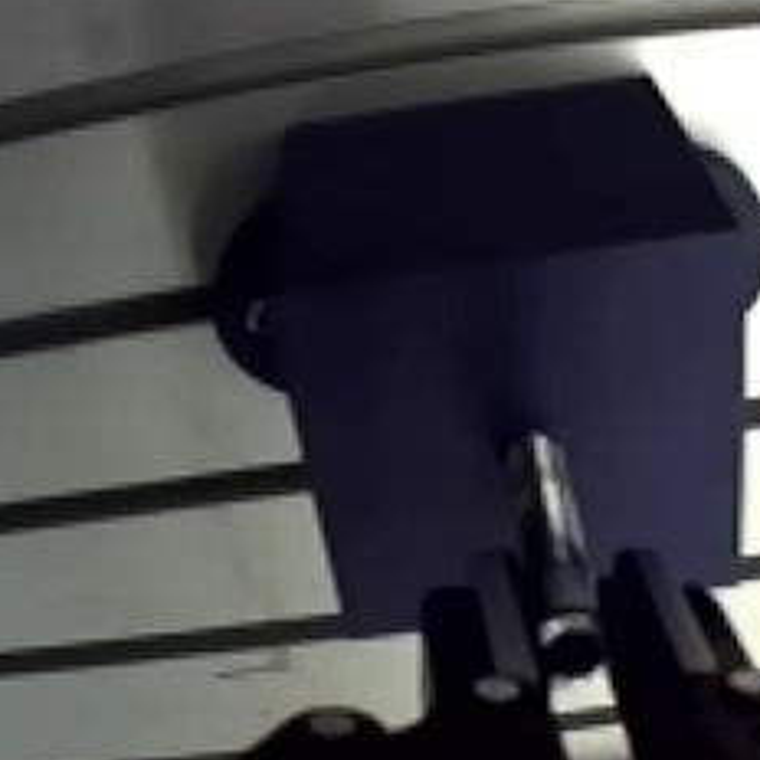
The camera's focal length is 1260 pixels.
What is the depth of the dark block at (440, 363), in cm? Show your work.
Actual size ≈ 7.6 cm
Endpoints: (272, 388), (746, 318)
Apparent size = √((746 − 272)² + (388 − 318)²) = 479 px
Depth = focal length × actual size / apparent size = 1260 × 7.6 / 479 = 20.0 cm
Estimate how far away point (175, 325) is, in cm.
27.5
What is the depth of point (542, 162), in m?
0.212
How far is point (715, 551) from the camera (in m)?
0.221
